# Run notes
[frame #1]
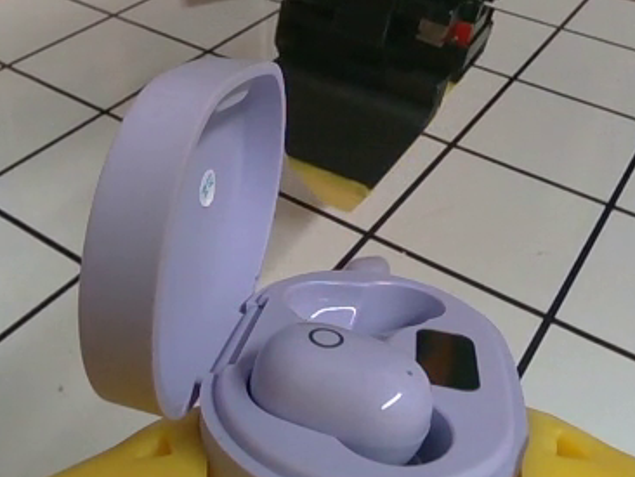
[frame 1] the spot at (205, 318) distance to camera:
3.9 inches
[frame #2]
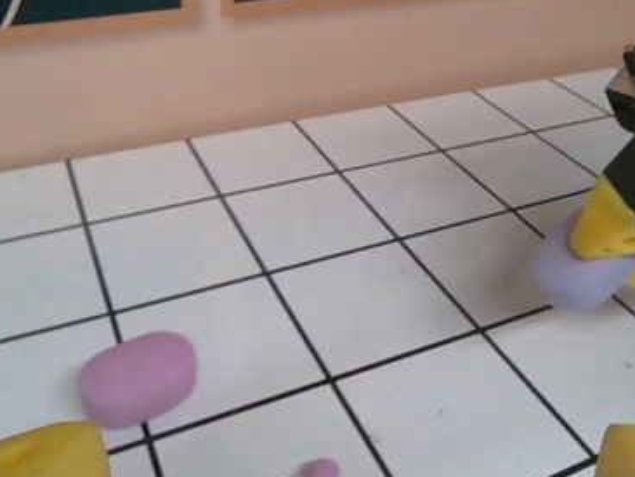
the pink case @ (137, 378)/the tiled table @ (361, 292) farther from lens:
The tiled table
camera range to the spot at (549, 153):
23.5 inches
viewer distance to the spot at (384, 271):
18.1 inches
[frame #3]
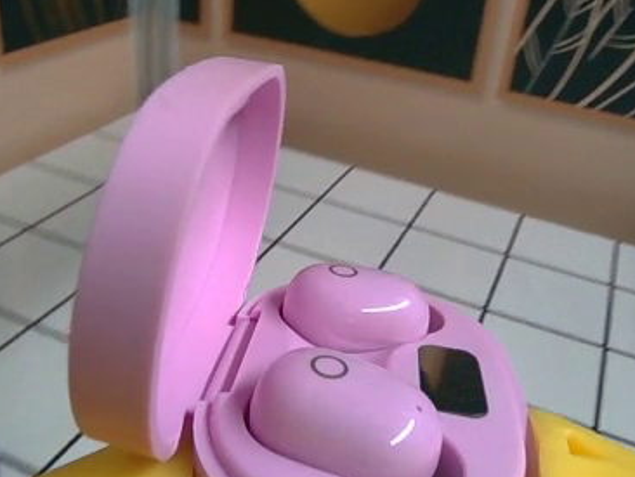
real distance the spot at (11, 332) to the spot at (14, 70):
12.8 inches
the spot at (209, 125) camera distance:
2.5 inches
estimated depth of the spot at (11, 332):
20.1 inches
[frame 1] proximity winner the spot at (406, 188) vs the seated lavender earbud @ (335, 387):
The seated lavender earbud @ (335, 387)
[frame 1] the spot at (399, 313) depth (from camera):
4.4 inches
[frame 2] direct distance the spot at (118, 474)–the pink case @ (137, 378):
1.8 inches
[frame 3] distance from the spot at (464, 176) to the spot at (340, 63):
7.9 inches
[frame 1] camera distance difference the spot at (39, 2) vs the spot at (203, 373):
18.3 inches
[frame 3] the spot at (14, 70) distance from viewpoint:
27.9 inches
